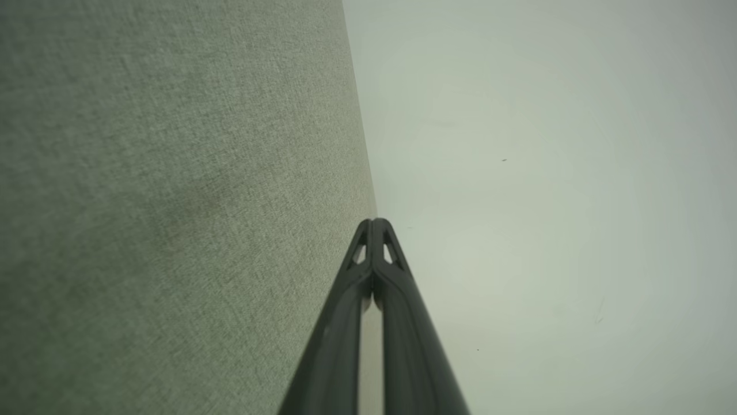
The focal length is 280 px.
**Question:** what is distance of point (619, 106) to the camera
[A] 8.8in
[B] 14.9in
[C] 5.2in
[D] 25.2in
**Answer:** [B] 14.9in

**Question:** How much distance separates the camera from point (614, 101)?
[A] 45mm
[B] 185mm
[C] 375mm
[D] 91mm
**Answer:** [C] 375mm

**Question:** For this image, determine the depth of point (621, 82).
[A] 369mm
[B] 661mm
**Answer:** [A] 369mm

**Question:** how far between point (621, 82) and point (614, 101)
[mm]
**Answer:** 26mm

